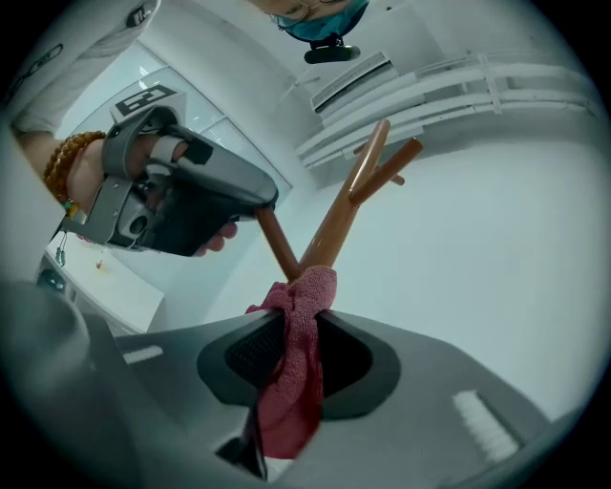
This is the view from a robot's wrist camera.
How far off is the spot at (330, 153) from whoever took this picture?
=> 136.8 centimeters
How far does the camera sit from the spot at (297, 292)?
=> 9.8 centimeters
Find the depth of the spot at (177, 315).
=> 87.4 centimeters
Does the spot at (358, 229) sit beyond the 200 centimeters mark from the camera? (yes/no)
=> no
